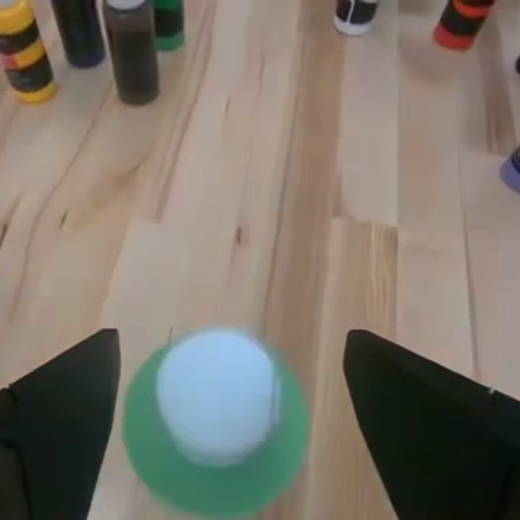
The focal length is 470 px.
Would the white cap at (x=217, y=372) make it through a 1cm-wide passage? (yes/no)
no
